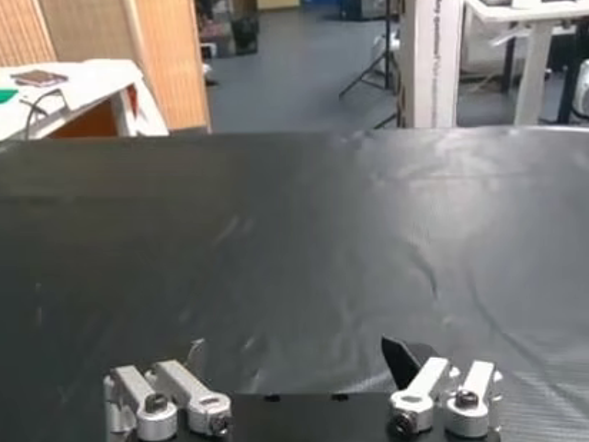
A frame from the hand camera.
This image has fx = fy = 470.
Which of these two is further from the camera: the surface at <6, 365>, the surface at <206, 153>?

the surface at <206, 153>

What distance separates the surface at <52, 265> from the camera?

43.5cm

From the camera's point of view, is the surface at <169, 301> or the surface at <210, 149> farther away?

the surface at <210, 149>

Which has the larger depth value, the surface at <316, 256> or the surface at <541, 10>?

the surface at <541, 10>

